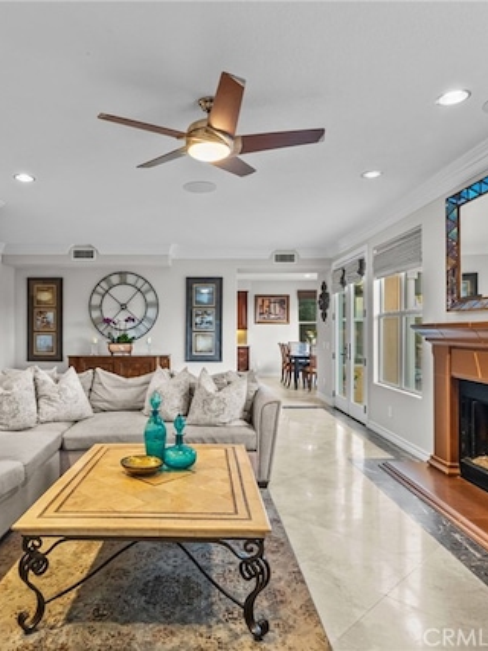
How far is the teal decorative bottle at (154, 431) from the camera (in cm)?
238.1
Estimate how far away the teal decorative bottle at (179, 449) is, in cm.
230.3
